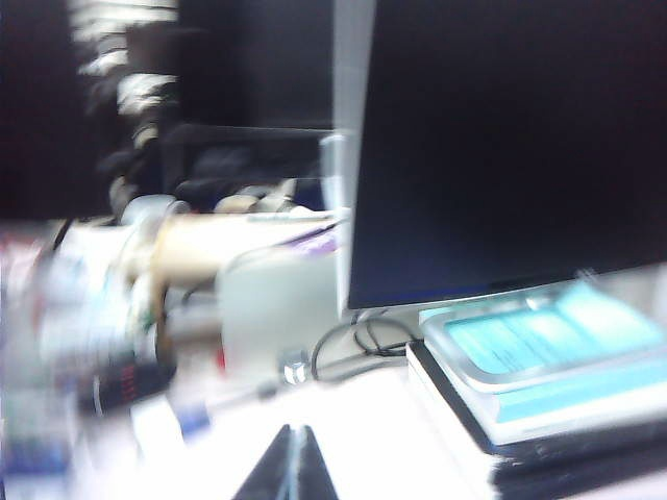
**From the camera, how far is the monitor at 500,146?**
39.9 centimetres or so.

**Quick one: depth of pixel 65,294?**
61.1 centimetres, roughly.

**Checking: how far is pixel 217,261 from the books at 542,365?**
40.8 centimetres

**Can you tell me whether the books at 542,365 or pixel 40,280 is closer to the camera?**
The books at 542,365, by the look of it.

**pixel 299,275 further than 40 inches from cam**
no

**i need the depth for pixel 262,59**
95.1 centimetres.

